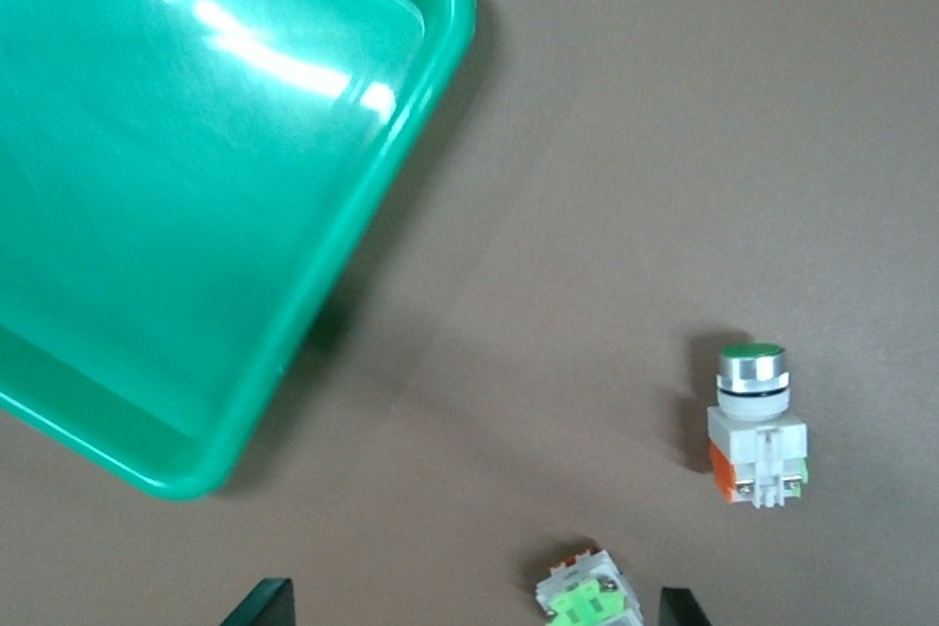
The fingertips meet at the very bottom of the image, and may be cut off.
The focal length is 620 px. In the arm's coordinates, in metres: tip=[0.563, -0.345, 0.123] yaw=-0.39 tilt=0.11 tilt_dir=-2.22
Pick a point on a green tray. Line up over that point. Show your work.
Green tray: at (203, 149)
Spot straight below the gripper: (502, 469)
Error right in the picture ≈ -0.121 m
Error up in the picture ≈ 0.143 m
Picture right, in the arm's axes = (cos(yaw), sin(yaw)) = (cos(-0.39), sin(-0.39)) = (0.925, -0.380)
Picture up, in the arm's axes = (-sin(yaw), cos(yaw)) = (0.380, 0.925)
Move = error right × picture right + error up × picture up = -0.121 × (0.925, -0.380) + 0.143 × (0.380, 0.925) = (-0.058, 0.178) m
Target = tip + move = (0.563, -0.345) + (-0.058, 0.178) = (0.505, -0.167) m
Length of the move = √((-0.058)² + 0.178²) = 0.187 m
Lined up before the move (within 0.02 m)? 0.187 ≥ 0.02, so no
